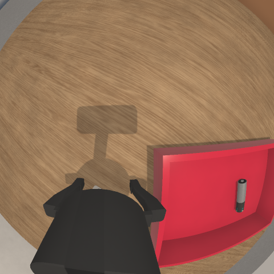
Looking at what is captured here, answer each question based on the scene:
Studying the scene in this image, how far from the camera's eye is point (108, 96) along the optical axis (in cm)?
17.6

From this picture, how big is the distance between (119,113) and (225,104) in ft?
0.574

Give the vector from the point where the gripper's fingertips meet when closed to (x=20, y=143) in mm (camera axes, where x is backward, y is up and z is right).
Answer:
(-15, 46, -180)

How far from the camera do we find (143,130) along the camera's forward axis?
0.178 meters

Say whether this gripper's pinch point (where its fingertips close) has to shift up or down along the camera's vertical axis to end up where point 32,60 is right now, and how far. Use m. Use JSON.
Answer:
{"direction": "up", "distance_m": 0.220}

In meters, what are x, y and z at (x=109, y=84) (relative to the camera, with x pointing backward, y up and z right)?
(-0.176, 0.076, -0.038)

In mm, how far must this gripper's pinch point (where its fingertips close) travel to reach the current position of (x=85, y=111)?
105

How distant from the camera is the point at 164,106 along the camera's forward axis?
0.584 ft

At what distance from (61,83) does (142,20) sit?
18.8cm

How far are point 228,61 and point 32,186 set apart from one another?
444 mm

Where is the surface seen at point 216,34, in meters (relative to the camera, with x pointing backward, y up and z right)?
(-0.177, 0.208, 0.173)

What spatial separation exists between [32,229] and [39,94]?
0.309 meters

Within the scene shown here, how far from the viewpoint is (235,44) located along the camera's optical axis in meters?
0.178

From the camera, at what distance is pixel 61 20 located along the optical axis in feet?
0.553

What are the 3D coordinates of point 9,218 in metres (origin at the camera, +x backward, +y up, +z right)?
(-0.177, -0.229, -0.334)

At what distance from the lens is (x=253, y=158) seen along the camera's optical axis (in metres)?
0.181

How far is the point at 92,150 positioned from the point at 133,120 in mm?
72

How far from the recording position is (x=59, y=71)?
0.173 meters

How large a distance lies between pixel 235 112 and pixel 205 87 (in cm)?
7.1

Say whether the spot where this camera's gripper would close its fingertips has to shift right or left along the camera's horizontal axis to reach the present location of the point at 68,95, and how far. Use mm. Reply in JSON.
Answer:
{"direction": "left", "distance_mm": 66}

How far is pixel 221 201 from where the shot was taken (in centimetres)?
18.1

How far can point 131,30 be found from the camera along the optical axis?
17.4cm
